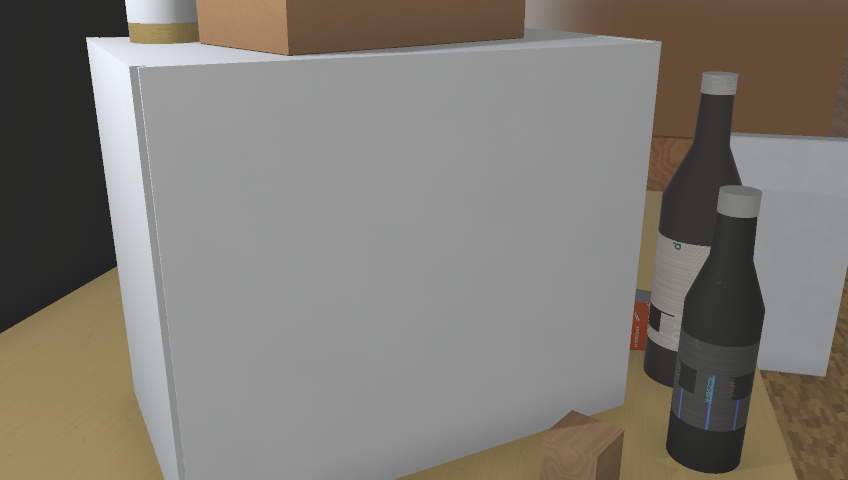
> Depth estimate for the block located at (x=581, y=449), please. Tell me briefly.
Depth: 22.5in.
> Depth estimate for the bottle located at (x=719, y=343), please. Tell me briefly.
Depth: 23.0in.
> Depth estimate for the spot at pixel (x=744, y=137), please. Tell me briefly.
Depth: 77.2in.
> Depth estimate for the spot at pixel (x=411, y=316), please. Tell me briefly.
Depth: 22.5in.
> Depth estimate for the spot at pixel (x=70, y=88), please. Tell me briefly.
Depth: 36.8in.
> Depth estimate for the spot at pixel (x=648, y=257), please. Tell me briefly.
Depth: 43.2in.
> Estimate how far from the lens the spot at pixel (x=740, y=453) is. Tell me briefly.
Roughly 24.7in.
> Say the depth of the spot at pixel (x=583, y=57). Answer in a sentence.
It's roughly 22.7in from the lens.
